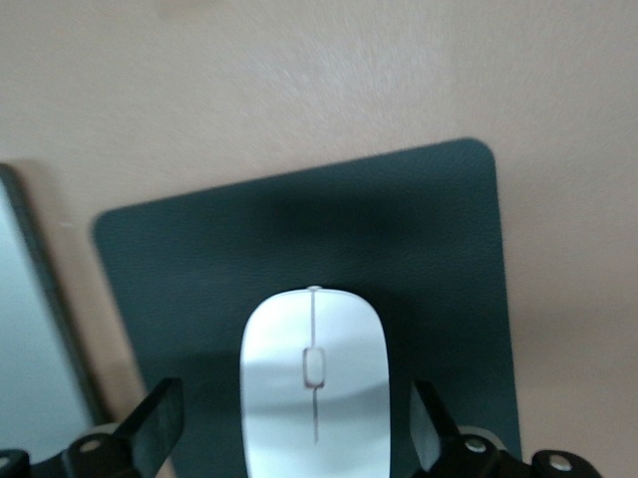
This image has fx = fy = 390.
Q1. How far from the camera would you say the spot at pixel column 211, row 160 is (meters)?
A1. 0.149 m

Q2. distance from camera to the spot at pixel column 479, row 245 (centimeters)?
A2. 15.2 cm

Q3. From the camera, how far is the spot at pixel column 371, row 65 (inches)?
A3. 5.5 in

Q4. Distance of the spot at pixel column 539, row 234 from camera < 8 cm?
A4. No

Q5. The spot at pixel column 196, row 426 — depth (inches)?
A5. 7.0 in

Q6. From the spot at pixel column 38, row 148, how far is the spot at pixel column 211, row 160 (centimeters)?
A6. 6.9 cm

